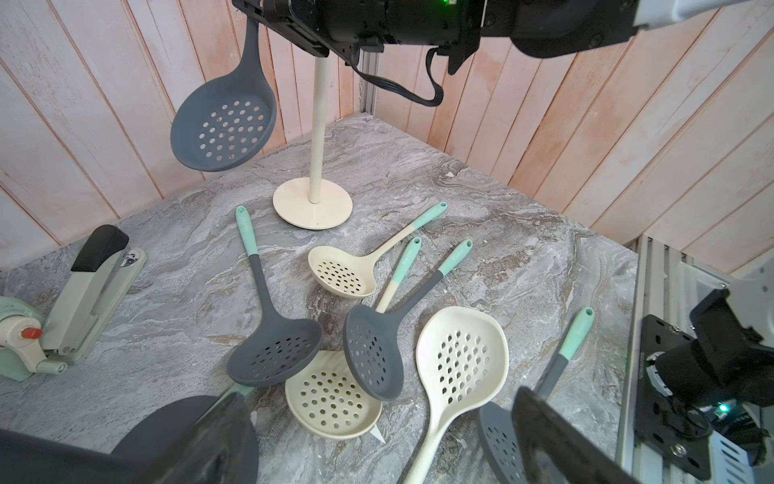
end effector to the stapler at pixel <95, 285> axial (m) = 0.201
left/right shift for the stapler at pixel <95, 285> (m; use signs: + is right) = -0.332
